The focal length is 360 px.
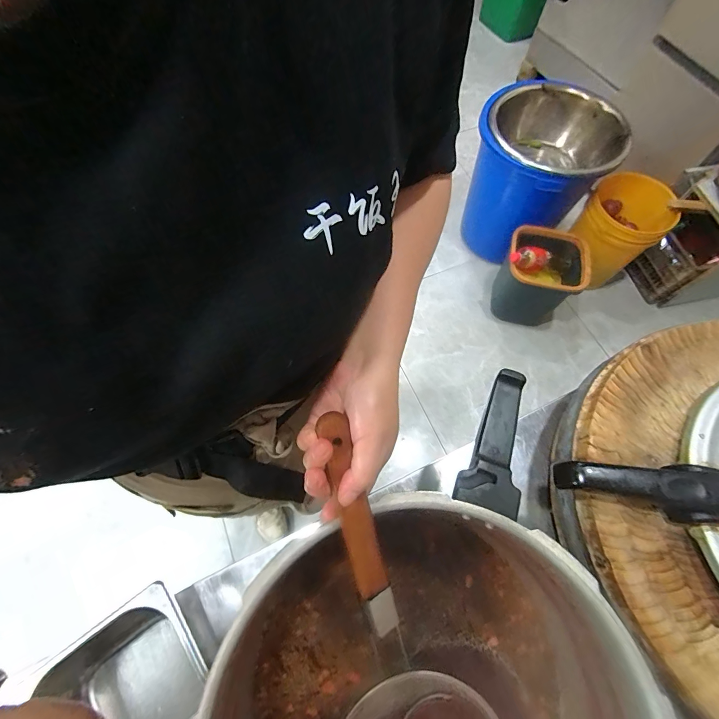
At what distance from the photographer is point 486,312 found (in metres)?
1.487

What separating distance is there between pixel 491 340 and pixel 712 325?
3.131ft

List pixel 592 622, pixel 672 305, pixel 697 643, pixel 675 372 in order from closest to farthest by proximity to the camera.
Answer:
pixel 592 622 → pixel 697 643 → pixel 675 372 → pixel 672 305

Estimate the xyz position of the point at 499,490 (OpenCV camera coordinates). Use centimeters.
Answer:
(12.7, 11.9, 32.7)

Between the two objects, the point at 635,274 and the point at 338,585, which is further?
the point at 635,274

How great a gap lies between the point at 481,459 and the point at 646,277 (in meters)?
1.560

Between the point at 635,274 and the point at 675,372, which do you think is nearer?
the point at 675,372

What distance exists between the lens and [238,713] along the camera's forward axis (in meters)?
0.360

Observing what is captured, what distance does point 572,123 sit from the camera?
121.3 centimetres

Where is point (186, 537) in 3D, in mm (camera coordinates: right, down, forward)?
(-522, 540, 1088)

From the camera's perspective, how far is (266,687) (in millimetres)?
373

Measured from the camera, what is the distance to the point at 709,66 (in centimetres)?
114.4

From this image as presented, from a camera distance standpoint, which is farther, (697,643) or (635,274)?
(635,274)

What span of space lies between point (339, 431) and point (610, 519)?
0.325m

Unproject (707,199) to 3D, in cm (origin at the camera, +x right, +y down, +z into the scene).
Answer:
(115.7, -53.2, 119.6)

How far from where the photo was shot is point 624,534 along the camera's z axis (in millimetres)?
379

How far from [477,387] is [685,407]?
898mm

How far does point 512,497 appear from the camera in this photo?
32.3 centimetres

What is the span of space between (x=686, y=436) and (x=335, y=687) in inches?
18.35

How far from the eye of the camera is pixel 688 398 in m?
0.433

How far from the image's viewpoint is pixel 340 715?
0.363 metres

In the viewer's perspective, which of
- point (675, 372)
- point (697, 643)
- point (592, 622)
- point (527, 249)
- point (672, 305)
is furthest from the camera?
point (672, 305)

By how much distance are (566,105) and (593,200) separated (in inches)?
13.12
